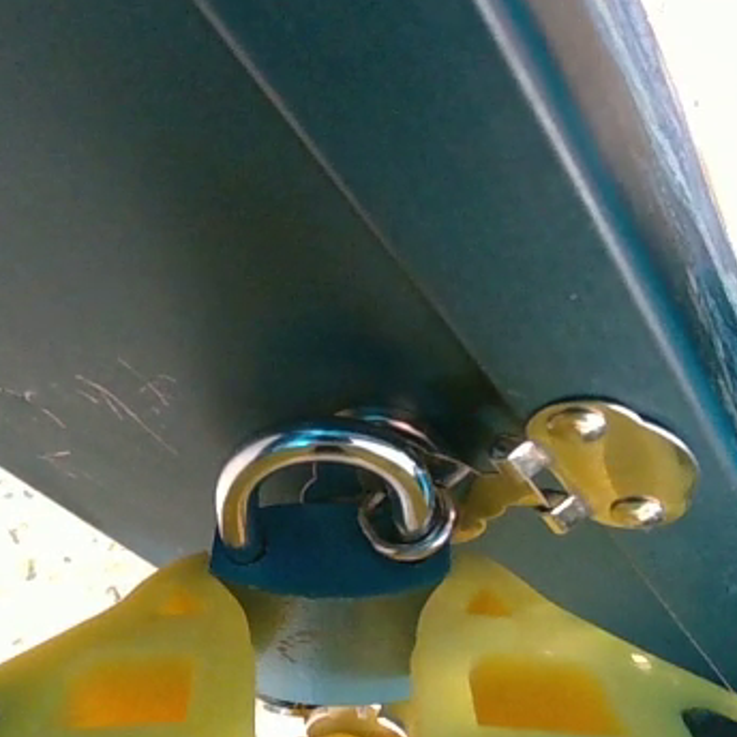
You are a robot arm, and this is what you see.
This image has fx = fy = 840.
Determine the physical width of the padlock @ column 331, row 579. Answer in inches. No need to be exact. Digits only. 1
In this picture, how far from the camera is the padlock @ column 331, row 579 in inches? No need to be exact. Digits only. 3
